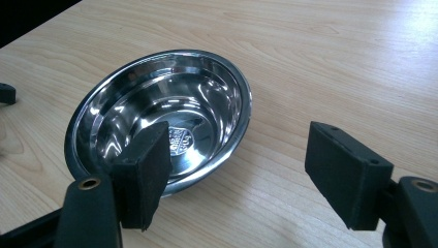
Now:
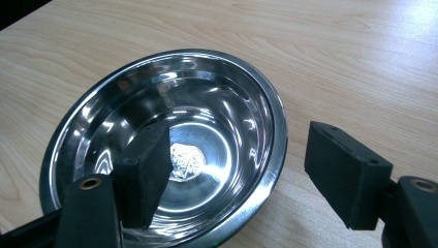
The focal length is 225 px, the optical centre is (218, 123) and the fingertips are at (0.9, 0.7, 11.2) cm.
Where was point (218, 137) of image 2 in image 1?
[204, 121]
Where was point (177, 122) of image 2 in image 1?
[171, 109]
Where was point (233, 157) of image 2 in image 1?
[215, 136]
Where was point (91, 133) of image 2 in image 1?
[101, 118]
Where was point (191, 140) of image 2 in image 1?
[182, 123]
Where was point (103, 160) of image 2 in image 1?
[111, 143]
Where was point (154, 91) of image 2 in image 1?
[152, 84]
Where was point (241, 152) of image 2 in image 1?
[221, 132]
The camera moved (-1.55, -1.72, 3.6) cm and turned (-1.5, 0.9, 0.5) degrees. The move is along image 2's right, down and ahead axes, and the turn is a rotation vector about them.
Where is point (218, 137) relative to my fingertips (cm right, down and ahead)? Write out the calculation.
In image 1: (204, 121)
Lens distortion: small
With the camera's turn undone = (204, 121) rotated by (1.5, -0.9, -0.5) degrees = (200, 115)
Disparity in y = 115 - 137 = -22 px
Pixels from centre = 115 - 123 = -8 px
Depth = (focal length · move down - pixels from centre · move ahead) / disparity = (225 · (-1.72) - (-8) · 3.6) / (-22) = (-387 - (-28.8)) / (-22) = -358.2 / (-22) = 16.3 cm
Right of the camera = (x - centre x) · depth / focal length = (218 - 218) · 16.3 / 225 = 0.0 cm
Down from the camera = (y - centre y) · depth / focal length = (137 - 123) · 16.3 / 225 = 1.0 cm
From the fingertips = (right, down, depth) - fingertips = (0.0, 1.0, 16.3) - (0.9, 0.7, 11.2) = (-0.9, 0.3, 5.1) cm
Would the fingertips close on that exact spot? no
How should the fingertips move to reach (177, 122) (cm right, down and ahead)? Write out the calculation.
In image 1: (171, 109)
Lens distortion: small
With the camera's turn undone = (171, 109) rotated by (1.5, -0.9, -0.5) degrees = (167, 103)
Disparity in y = 103 - 122 = -19 px
Pixels from centre = 103 - 123 = -20 px
Depth = (focal length · move down - pixels from centre · move ahead) / disparity = (225 · (-1.72) - (-20) · 3.6) / (-19) = (-387 - (-72)) / (-19) = -315 / (-19) = 16.6 cm
Right of the camera = (x - centre x) · depth / focal length = (177 - 218) · 16.6 / 225 = -3.0 cm
Down from the camera = (y - centre y) · depth / focal length = (122 - 123) · 16.6 / 225 = -0.1 cm
From the fingertips = (right, down, depth) - fingertips = (-3.0, -0.1, 16.6) - (0.9, 0.7, 11.2) = (-3.9, -0.8, 5.4) cm
Would the fingertips close on that exact spot? no
